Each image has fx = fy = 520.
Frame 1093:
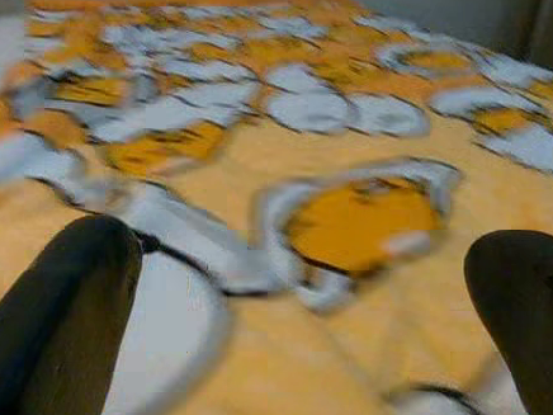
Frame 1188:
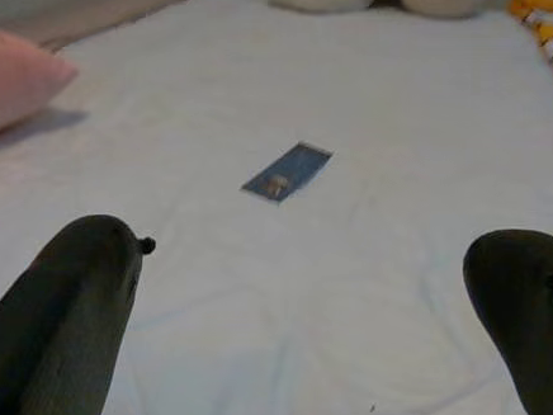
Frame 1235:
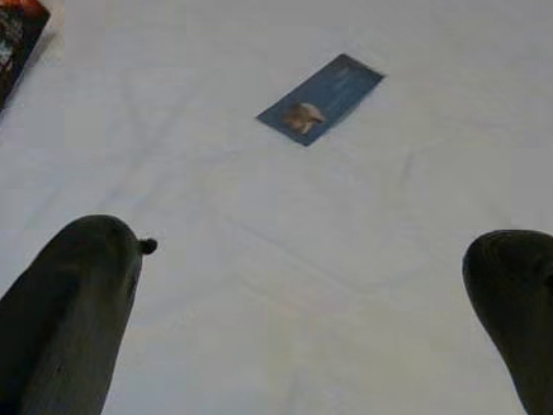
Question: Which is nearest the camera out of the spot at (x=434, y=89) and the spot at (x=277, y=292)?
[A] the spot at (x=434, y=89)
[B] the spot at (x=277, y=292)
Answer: B

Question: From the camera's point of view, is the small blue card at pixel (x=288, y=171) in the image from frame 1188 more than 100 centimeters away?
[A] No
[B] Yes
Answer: A

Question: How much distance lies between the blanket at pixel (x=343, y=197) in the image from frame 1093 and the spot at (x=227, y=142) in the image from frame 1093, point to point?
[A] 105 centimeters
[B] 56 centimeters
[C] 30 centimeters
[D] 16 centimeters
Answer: D

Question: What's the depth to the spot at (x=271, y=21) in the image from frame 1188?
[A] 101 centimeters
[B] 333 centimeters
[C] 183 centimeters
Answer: A

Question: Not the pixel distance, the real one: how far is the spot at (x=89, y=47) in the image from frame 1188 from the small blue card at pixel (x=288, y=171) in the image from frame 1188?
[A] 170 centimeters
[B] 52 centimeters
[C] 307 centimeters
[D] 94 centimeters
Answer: B

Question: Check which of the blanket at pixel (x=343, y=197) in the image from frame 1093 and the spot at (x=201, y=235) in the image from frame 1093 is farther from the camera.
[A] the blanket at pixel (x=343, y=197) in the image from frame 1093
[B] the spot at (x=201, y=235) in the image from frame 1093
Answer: A

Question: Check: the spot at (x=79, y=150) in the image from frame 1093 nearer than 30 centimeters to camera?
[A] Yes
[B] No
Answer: B

